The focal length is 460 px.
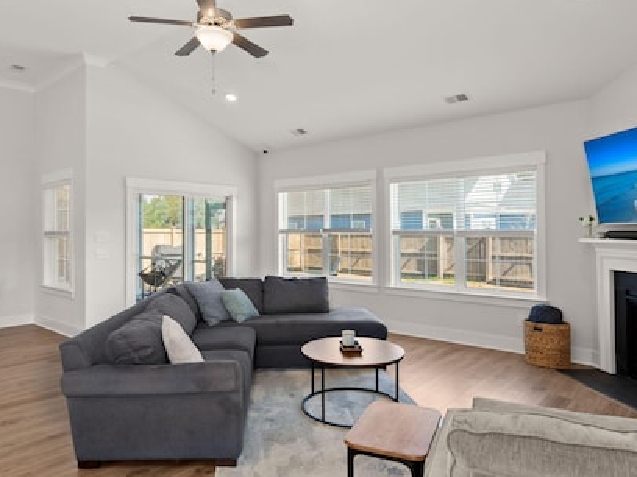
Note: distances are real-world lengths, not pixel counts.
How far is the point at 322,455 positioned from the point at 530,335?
2.92 metres

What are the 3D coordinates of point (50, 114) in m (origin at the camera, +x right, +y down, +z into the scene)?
(-3.67, -1.70, 6.04)

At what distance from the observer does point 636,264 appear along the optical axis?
423 centimetres

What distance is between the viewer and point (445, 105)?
17.4 feet

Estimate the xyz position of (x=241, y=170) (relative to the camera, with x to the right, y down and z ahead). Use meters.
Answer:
(-1.25, -1.09, 7.28)

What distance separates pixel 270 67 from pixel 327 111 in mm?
1070

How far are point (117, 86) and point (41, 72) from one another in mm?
1177

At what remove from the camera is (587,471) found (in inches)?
42.2

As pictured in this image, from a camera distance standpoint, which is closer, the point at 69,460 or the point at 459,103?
the point at 69,460

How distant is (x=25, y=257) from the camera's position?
6.38 meters

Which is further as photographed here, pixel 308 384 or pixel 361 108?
pixel 361 108

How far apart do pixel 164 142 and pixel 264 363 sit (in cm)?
342

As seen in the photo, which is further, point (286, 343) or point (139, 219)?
point (139, 219)

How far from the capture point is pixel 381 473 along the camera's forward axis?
8.78 feet

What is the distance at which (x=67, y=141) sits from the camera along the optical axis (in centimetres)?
570

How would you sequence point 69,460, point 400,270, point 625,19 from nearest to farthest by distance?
point 69,460
point 625,19
point 400,270

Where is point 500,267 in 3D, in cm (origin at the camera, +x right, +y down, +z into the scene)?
(208, 33, 551)

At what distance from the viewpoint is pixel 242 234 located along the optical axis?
7.32 m

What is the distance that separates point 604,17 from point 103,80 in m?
5.16

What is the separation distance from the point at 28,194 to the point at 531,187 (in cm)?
664

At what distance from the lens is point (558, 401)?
3.87 metres

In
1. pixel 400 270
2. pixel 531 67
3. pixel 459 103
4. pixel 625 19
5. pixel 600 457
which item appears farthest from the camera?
pixel 400 270

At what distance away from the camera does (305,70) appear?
4.94 meters
